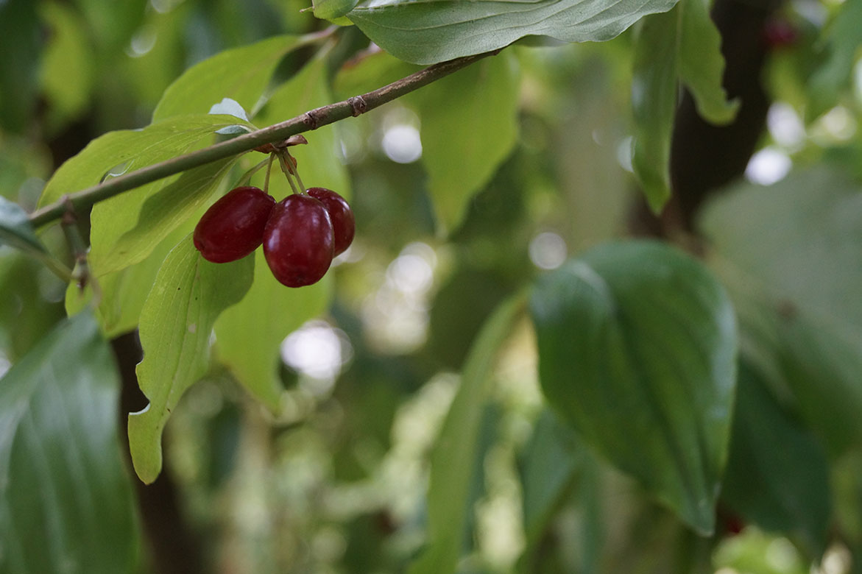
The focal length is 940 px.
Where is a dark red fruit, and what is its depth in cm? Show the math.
Pixel: (298, 241)
Edge pixels: (297, 286), (300, 195)
Span in pixels = √((300 - 297)² + (286 - 195)²) = 91 px
True span ≈ 1.6 cm
Distance from the camera = focal length × true span / span in pixels = 940 × 1.6 / 91 = 16.5 cm
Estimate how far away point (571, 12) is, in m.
0.163
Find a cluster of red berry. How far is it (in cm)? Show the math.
Pixel: (278, 231)
Edge pixels: (196, 227), (352, 235)
Span in pixels = √((352 - 196)² + (235 - 227)²) = 156 px
True span ≈ 2.8 cm
Distance from the camera = focal length × true span / span in pixels = 940 × 2.8 / 156 = 16.9 cm
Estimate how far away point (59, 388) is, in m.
0.230
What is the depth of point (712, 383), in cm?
24.6
